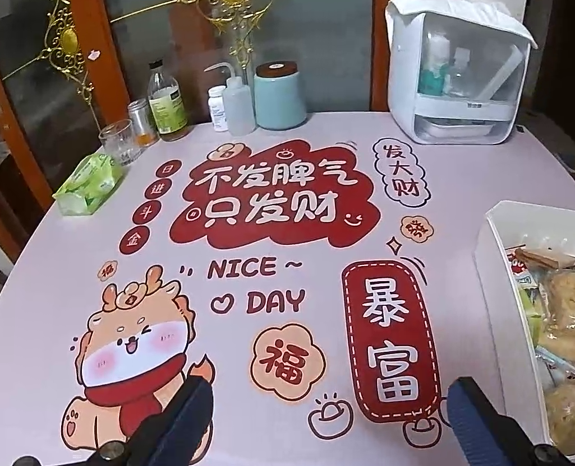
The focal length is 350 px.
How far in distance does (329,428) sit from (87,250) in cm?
48.2

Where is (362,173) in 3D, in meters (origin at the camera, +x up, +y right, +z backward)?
(0.105, 0.126, -0.582)

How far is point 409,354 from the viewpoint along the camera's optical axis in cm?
33.5

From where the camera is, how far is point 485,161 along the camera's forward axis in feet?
1.95

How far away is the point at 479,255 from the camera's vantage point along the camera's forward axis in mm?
391

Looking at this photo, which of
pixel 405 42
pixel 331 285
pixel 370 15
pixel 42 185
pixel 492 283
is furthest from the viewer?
pixel 42 185

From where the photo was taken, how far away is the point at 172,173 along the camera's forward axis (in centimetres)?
65.2

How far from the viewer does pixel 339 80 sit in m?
0.77

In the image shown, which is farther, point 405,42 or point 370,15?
point 370,15

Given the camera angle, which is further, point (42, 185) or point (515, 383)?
point (42, 185)

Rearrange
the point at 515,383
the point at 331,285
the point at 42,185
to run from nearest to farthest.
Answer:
the point at 515,383 < the point at 331,285 < the point at 42,185

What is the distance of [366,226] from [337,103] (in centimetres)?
45.2

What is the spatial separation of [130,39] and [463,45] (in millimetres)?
720

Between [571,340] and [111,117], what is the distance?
3.330ft

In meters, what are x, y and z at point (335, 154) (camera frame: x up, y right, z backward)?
(0.148, 0.086, -0.633)

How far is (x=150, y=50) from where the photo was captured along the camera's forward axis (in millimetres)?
706

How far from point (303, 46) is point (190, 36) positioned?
0.26 metres

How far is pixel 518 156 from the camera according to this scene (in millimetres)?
609

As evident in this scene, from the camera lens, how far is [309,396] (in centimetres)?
31.7

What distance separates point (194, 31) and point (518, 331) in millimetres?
824

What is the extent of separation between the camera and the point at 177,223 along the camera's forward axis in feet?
1.77

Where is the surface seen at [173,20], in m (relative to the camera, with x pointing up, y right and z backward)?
(0.499, -0.272, -0.657)

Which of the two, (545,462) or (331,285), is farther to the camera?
(331,285)
